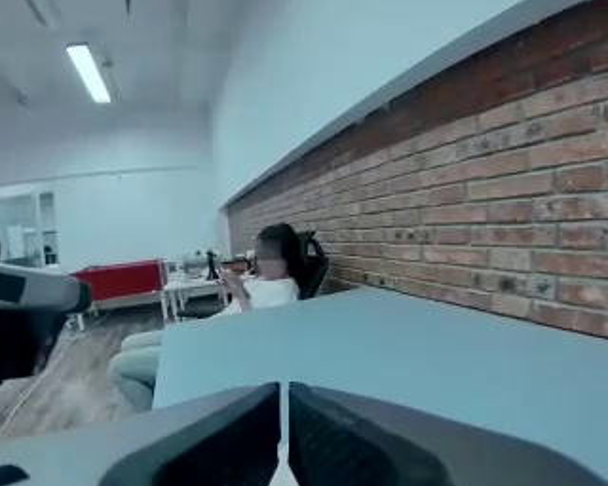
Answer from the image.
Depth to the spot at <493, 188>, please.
670 millimeters
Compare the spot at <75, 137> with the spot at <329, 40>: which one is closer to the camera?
The spot at <329, 40>
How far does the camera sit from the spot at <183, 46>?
2629 millimeters
